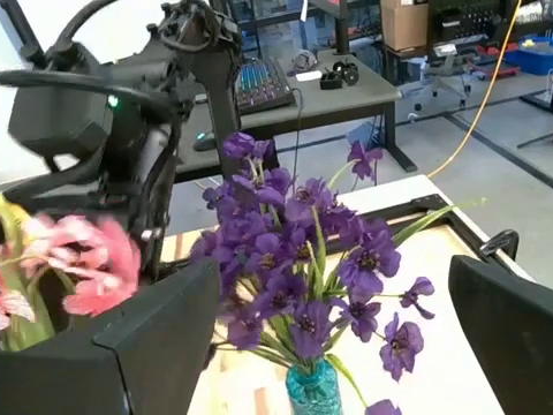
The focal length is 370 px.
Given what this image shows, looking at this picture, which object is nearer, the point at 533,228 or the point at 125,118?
the point at 125,118

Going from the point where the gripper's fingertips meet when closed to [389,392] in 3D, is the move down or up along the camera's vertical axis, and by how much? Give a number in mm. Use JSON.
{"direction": "down", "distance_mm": 217}

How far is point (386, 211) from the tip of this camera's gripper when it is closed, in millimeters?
675

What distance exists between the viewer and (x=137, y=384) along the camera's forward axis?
0.214 ft

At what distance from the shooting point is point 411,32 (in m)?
2.137

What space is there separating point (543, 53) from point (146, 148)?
14.484 feet

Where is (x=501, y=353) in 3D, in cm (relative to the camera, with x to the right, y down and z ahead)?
(5.0, 3.2, 7.9)

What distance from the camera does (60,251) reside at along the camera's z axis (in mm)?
231

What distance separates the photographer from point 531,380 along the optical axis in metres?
0.070

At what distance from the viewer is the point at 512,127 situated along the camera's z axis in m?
2.774

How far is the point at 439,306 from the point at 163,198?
0.452 meters

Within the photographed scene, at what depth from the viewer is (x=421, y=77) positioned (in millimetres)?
3415

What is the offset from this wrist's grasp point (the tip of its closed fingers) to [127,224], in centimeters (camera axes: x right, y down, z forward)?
(-12.3, -0.7, 16.1)

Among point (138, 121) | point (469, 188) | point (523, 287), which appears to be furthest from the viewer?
point (469, 188)

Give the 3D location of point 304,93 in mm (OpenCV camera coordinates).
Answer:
(82, -320, 1050)

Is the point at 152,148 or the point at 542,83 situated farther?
the point at 542,83

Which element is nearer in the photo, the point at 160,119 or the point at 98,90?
the point at 98,90

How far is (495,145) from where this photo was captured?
2596 millimetres

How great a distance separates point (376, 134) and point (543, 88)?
1.837 m

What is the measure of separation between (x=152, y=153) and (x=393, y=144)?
269.5 centimetres

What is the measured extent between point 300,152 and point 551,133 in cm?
187.8

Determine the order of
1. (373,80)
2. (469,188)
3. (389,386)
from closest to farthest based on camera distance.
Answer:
(389,386) → (373,80) → (469,188)

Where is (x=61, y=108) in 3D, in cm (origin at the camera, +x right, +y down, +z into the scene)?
(-13.0, -6.0, 23.5)

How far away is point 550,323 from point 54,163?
0.274 m

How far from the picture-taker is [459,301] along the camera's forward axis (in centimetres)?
9.7

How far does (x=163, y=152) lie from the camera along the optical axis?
0.992 ft

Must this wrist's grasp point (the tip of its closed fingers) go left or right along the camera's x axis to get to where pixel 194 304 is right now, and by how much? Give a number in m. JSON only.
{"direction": "left", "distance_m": 0.037}
